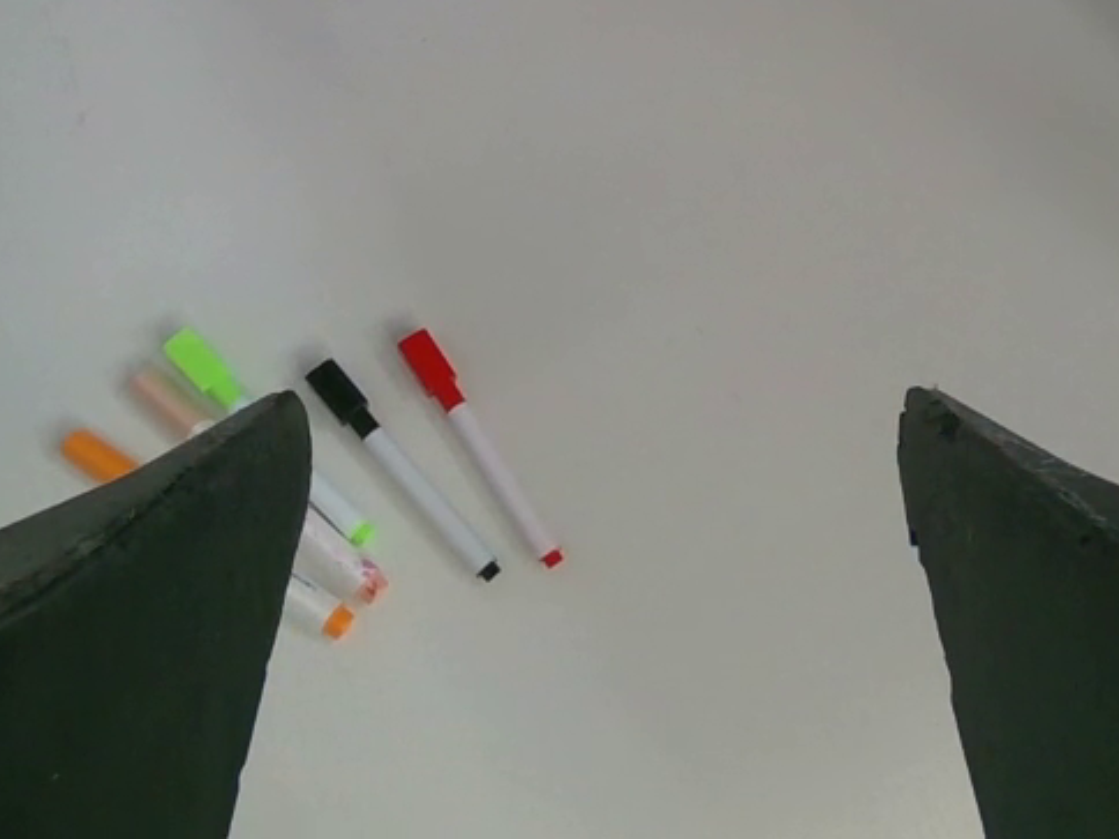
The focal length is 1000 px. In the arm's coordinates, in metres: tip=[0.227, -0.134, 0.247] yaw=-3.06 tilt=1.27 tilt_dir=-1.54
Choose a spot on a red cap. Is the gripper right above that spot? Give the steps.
Red cap: at (424, 354)
Spot straight below the gripper: (507, 579)
Error right in the image ≈ -0.036 m
Error up in the image ≈ 0.083 m
Image right, in the arm's axes = (cos(yaw), sin(yaw)) = (cos(-3.06), sin(-3.06)) = (-0.997, -0.082)
Image up, in the arm's axes = (-sin(yaw), cos(yaw)) = (0.082, -0.997)
Move = error right * image right + error up * image up = -0.036 * (-0.997, -0.082) + 0.083 * (0.082, -0.997) = (0.043, -0.080) m
New position = tip + move = (0.227, -0.134) + (0.043, -0.080) = (0.270, -0.214) m
Length of the move = sqrt(0.043^2 + (-0.080)^2) = 0.091 m
Lined up (within 0.02 m)? 0.091 >= 0.02, so no
